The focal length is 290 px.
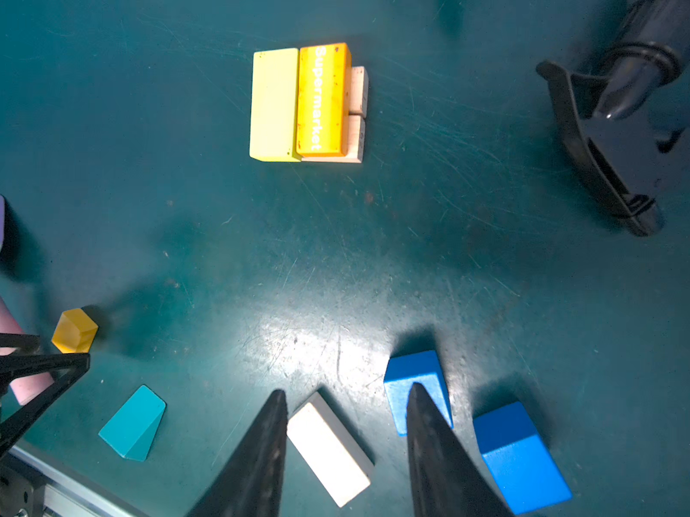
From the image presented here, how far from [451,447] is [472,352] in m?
0.121

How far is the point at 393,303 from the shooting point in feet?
0.626

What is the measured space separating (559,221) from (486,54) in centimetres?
9.9

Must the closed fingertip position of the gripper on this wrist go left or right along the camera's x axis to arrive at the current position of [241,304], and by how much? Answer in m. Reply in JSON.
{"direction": "left", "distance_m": 0.076}

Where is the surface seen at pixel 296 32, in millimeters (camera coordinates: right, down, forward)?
(-34, -148, 192)

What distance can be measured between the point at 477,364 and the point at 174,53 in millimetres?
307

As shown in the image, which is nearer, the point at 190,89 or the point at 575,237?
the point at 575,237

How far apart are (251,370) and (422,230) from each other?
0.159m

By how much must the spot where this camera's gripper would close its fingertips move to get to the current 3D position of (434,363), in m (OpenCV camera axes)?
(0.054, 0.012, 0.073)

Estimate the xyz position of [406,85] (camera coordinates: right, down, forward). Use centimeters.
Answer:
(3.8, -10.2, 17.6)

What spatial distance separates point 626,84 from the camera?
4.87 inches

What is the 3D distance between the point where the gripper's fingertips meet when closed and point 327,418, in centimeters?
11.7

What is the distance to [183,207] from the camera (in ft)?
0.754

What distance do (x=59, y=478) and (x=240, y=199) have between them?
32.9cm

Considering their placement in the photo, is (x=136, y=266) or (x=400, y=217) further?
(x=136, y=266)

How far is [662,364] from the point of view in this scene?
0.157 meters

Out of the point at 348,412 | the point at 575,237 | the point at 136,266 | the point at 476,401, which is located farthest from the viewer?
the point at 136,266

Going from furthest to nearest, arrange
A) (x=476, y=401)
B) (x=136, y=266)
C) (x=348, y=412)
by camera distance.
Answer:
(x=136, y=266)
(x=348, y=412)
(x=476, y=401)

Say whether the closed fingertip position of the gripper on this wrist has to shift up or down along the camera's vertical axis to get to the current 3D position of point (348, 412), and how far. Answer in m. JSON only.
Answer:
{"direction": "down", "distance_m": 0.055}

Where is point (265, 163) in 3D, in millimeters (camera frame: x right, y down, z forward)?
(-58, -66, 207)

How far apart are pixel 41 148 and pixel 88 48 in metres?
0.104

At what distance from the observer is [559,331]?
16.7 cm

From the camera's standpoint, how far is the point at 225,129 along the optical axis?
0.700ft

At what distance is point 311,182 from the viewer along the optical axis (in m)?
0.199

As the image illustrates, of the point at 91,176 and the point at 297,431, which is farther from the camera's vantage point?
the point at 91,176

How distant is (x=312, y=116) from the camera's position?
6.48 inches

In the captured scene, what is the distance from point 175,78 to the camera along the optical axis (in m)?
0.222
